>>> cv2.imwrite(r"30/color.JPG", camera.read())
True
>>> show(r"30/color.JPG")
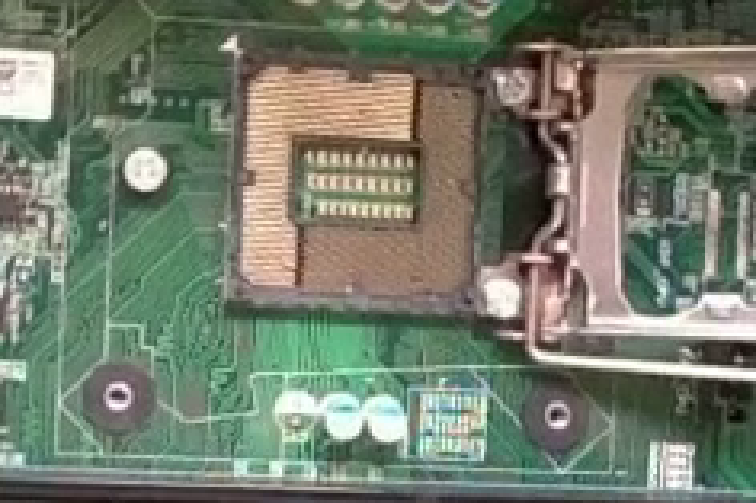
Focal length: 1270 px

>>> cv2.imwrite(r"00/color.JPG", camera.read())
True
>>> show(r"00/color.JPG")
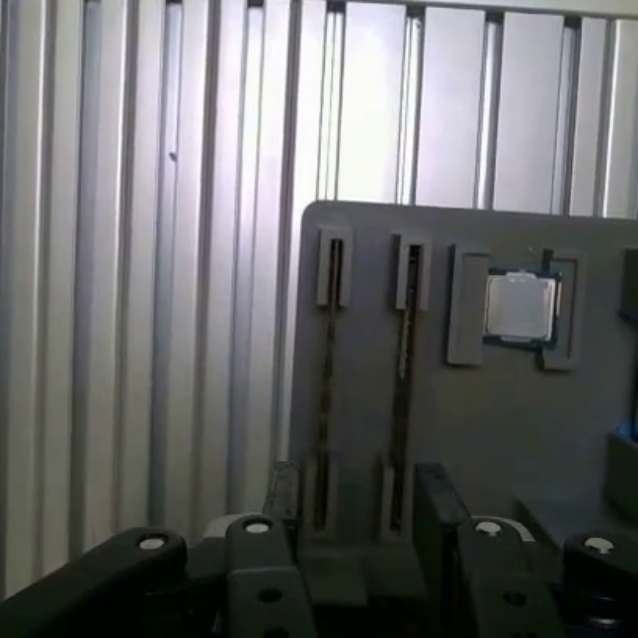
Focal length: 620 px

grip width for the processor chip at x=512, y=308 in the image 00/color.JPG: 0.03 m
